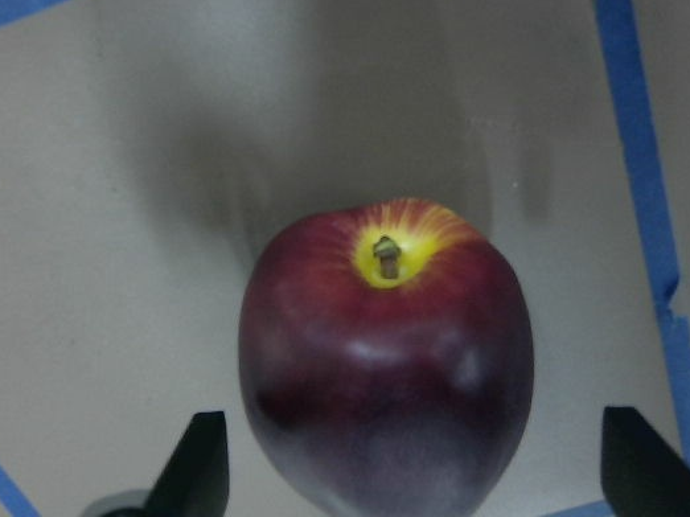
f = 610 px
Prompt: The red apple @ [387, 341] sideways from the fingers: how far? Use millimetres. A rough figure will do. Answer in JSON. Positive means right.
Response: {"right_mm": -7}

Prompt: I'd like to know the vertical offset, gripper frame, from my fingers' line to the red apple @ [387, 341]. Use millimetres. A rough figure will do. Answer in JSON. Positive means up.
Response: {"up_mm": 31}

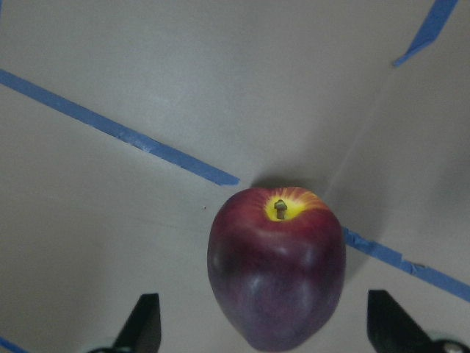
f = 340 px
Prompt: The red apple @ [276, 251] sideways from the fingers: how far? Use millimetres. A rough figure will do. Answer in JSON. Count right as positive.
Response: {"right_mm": 7}

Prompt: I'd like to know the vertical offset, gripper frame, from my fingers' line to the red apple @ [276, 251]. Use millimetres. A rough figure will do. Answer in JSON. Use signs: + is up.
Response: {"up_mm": 23}

